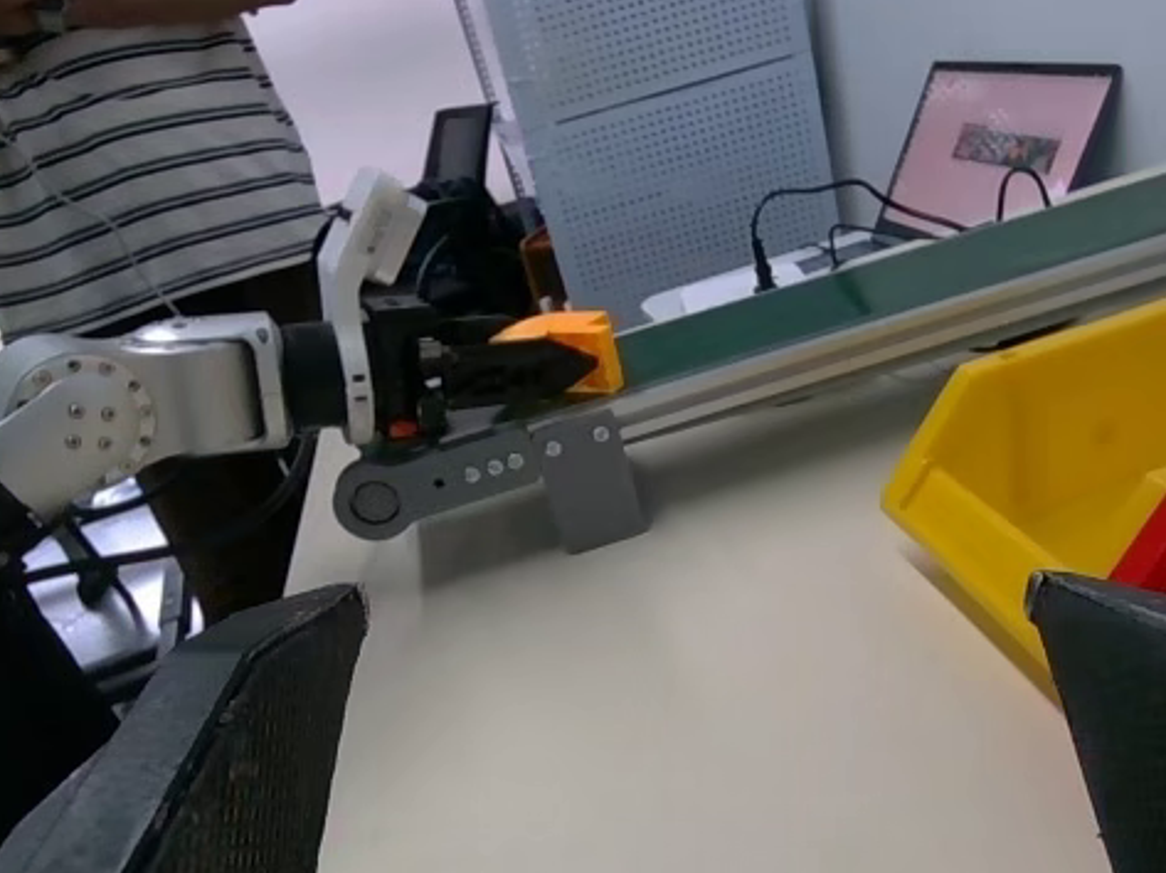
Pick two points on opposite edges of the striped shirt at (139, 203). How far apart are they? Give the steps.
Actual size ≈ 25.1 cm
Endpoints: (84, 31), (169, 296)
Size in the image = sqrt((169 - 84)^2 + (296 - 31)^2) = 278 px
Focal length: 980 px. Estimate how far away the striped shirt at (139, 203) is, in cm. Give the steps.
Distance from the camera = focal length * actual size / size in the image = 980 * 25.1 / 278 = 88.5 cm
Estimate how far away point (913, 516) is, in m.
0.373
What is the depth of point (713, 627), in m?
0.399
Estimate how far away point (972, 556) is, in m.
0.335
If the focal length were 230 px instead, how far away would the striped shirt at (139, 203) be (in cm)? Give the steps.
Distance from the camera = focal length * actual size / size in the image = 230 * 25.1 / 278 = 20.8 cm
